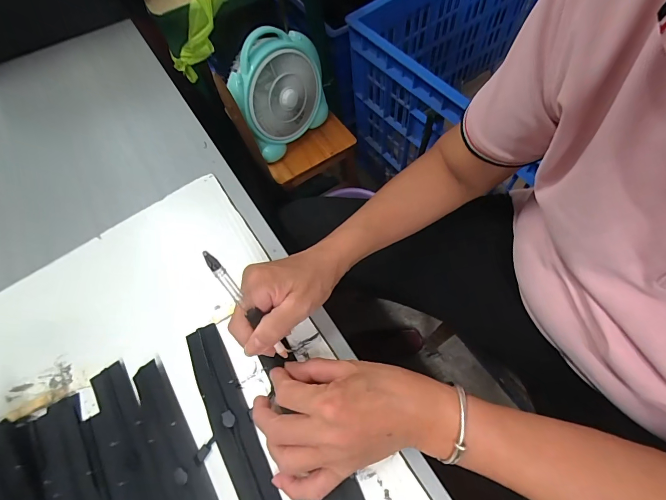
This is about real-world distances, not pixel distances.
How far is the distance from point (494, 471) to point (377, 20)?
36.43 inches

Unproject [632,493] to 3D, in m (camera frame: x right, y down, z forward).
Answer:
(0.204, 0.166, 0.234)

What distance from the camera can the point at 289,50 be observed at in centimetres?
68.9

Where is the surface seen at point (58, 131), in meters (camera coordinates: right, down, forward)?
(-0.419, -0.182, 0.523)

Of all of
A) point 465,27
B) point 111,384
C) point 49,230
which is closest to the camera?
point 111,384

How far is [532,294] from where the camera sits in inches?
15.04

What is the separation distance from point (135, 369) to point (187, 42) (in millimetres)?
595

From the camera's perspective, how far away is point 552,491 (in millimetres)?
244

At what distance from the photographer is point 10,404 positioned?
329 millimetres

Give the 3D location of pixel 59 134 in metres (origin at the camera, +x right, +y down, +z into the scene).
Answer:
(-0.414, -0.175, 0.519)

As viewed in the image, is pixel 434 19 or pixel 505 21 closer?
pixel 434 19

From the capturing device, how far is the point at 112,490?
285 mm

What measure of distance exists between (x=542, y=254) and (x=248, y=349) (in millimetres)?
303

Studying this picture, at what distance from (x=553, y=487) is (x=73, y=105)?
745 millimetres

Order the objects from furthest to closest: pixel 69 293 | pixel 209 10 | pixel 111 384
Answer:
pixel 209 10 > pixel 69 293 > pixel 111 384

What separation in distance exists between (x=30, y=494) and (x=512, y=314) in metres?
0.544

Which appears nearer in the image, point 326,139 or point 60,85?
point 60,85

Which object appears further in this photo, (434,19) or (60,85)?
(434,19)

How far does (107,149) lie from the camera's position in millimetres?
496

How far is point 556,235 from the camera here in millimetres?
307

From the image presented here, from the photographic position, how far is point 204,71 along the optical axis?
0.720 meters

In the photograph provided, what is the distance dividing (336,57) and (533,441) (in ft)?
3.343

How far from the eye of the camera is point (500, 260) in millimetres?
477
